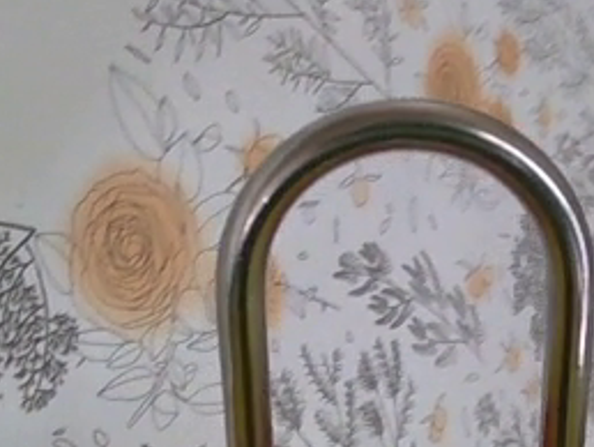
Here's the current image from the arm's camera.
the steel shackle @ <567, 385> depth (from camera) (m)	0.078
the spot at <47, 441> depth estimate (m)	0.207
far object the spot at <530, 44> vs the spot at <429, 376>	spot at <530, 44>
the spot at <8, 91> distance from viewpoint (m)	0.204
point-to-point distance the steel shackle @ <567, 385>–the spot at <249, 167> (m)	0.190
